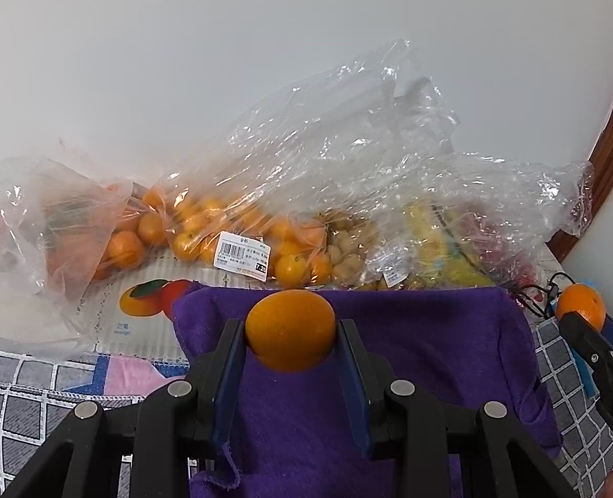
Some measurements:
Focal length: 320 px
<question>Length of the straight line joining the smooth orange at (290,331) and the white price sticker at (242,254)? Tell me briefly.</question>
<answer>Straight line: 20.4 centimetres.</answer>
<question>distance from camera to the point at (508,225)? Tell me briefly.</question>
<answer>Approximately 29.8 centimetres.</answer>
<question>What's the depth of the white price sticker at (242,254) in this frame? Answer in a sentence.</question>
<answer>The depth is 29.9 centimetres.</answer>
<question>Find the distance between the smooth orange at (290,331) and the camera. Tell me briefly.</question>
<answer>About 10.4 centimetres from the camera.</answer>
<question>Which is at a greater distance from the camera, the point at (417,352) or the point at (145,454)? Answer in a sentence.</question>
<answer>The point at (417,352) is further away.</answer>
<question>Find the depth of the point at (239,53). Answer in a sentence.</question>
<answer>It's about 25.8 centimetres away.</answer>
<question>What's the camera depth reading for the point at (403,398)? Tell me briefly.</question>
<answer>7.1 centimetres from the camera.</answer>
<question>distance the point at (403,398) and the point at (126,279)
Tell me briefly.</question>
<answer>Around 29.5 centimetres, point to point.</answer>
